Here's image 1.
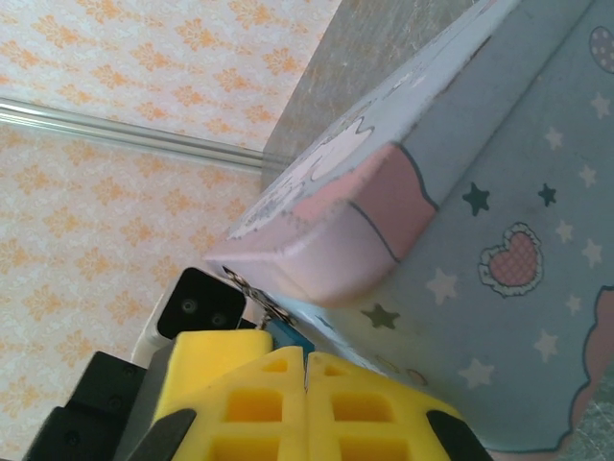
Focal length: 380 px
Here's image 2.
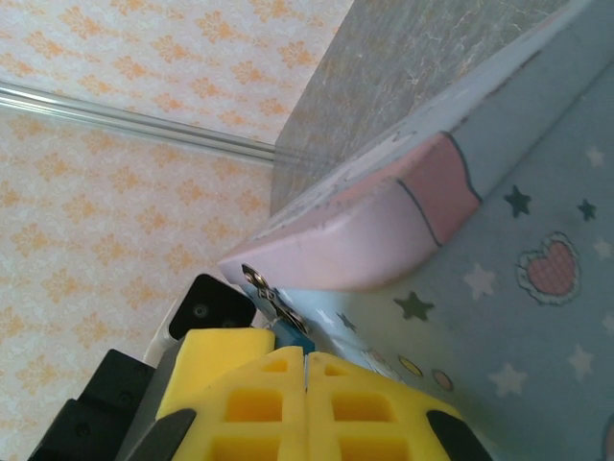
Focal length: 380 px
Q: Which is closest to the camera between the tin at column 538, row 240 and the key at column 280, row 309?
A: tin
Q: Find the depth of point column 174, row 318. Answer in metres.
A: 0.197
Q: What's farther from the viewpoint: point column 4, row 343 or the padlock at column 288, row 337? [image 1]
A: point column 4, row 343
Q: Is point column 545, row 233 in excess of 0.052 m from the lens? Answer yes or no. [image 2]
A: yes
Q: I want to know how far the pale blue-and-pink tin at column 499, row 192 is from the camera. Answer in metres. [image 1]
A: 0.088
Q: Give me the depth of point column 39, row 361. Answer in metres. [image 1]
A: 0.592
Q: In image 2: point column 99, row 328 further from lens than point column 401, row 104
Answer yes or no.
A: yes
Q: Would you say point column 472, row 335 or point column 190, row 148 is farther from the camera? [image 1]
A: point column 190, row 148
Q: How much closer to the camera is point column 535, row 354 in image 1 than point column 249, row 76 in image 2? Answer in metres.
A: 0.541
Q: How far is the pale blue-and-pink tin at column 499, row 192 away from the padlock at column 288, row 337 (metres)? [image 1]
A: 0.074
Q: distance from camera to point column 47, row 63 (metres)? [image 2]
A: 0.624
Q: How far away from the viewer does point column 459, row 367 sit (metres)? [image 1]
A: 0.086
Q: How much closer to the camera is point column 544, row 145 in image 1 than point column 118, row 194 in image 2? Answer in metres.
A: 0.623
